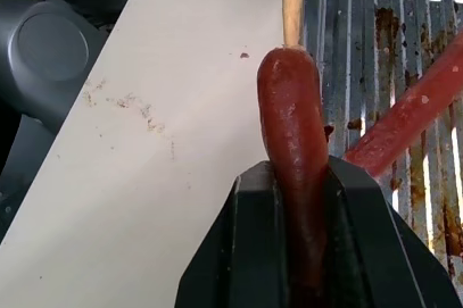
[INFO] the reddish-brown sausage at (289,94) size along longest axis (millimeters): 46
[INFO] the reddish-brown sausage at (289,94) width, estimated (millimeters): 10
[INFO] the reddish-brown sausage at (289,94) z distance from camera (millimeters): 87
